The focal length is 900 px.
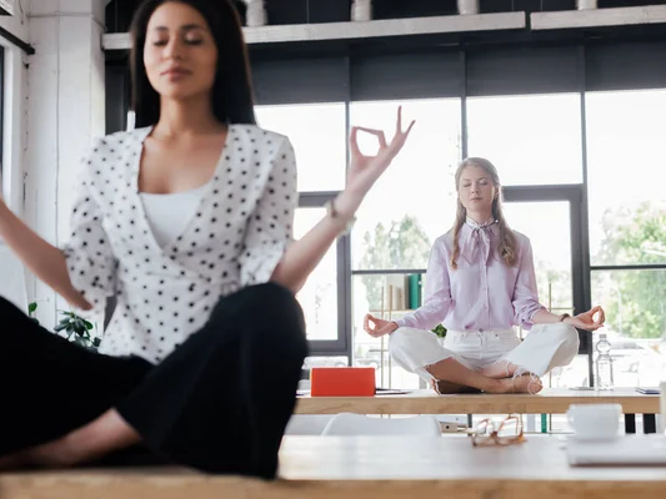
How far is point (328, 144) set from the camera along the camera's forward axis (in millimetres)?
7137

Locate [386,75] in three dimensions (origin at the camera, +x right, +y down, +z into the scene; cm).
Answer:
(43, -139, 715)

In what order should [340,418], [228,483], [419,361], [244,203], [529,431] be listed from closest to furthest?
[228,483] < [244,203] < [340,418] < [419,361] < [529,431]

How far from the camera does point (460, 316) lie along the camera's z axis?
393 cm

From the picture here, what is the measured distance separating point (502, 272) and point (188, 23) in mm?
2551

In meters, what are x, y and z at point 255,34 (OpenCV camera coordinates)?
(-0.59, -1.63, 6.76)

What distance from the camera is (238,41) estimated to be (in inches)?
65.1

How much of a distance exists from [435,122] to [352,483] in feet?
19.6

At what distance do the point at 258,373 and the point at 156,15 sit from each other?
72cm

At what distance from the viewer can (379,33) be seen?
6688mm

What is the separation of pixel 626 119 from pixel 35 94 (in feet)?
14.8

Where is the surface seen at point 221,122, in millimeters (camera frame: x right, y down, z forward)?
(-211, -241, 1698)

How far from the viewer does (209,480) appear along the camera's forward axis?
1.30m

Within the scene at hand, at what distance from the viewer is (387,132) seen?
7.03 m

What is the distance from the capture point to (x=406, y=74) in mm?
7120

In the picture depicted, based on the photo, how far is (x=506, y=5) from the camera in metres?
7.03

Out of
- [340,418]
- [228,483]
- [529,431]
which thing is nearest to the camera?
[228,483]

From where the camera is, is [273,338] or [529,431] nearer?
[273,338]

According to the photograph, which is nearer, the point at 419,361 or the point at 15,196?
the point at 419,361

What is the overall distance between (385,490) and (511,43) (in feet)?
20.2

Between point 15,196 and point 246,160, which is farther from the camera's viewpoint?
point 15,196

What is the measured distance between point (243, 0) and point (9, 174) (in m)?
2.22

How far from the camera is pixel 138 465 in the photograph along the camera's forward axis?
4.72 feet
